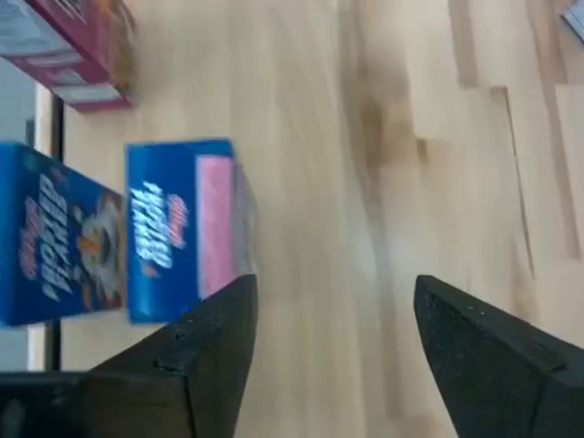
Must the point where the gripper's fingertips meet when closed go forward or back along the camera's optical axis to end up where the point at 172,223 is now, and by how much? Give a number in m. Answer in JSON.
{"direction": "forward", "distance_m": 0.038}

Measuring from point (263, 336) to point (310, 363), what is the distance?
36mm

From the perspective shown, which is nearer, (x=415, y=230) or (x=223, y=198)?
(x=223, y=198)

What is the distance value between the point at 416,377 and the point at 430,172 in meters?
0.166

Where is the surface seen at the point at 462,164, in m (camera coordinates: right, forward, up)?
(0.144, 0.329, 0.046)

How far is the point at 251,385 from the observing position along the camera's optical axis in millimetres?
257

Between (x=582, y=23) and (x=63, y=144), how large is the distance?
0.436 metres

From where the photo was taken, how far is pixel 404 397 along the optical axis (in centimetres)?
30.0

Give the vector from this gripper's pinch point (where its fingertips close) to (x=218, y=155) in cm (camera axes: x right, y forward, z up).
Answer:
(-4.1, 4.5, 4.5)

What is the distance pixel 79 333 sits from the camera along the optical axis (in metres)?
0.259

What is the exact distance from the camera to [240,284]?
0.098 metres

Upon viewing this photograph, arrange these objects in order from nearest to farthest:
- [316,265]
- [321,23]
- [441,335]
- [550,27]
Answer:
[441,335]
[316,265]
[321,23]
[550,27]

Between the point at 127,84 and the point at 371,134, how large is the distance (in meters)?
0.190

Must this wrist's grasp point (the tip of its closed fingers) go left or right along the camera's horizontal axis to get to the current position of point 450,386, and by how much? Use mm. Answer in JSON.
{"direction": "right", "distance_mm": 22}

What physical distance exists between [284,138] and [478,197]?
0.563 ft

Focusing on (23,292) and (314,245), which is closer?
(23,292)

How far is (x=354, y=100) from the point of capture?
0.335 meters

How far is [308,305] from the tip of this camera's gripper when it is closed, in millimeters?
161

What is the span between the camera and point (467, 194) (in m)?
0.325

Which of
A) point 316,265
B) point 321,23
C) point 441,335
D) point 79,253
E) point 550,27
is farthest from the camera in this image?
point 550,27

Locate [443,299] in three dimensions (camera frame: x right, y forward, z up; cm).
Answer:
(3.4, 8.7, -1.8)

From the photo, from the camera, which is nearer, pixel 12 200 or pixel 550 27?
pixel 12 200

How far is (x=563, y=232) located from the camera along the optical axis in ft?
1.054

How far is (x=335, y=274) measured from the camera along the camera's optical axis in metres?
0.269

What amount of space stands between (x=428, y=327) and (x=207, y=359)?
0.055 metres

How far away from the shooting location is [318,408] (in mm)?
255

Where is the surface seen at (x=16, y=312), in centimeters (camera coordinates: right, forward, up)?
(-10.4, 15.0, -3.5)
